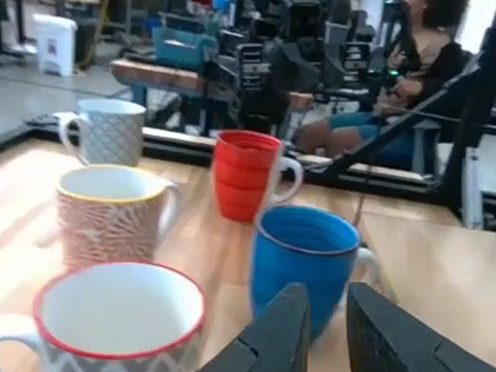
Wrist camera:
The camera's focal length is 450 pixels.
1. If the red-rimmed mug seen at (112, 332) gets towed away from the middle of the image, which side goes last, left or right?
Right
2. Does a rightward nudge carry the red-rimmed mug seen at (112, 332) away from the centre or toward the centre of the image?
Toward the centre
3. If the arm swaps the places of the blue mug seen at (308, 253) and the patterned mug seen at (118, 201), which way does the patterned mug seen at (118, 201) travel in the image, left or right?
Right
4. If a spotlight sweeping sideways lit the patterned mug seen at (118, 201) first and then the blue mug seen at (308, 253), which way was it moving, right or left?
Right
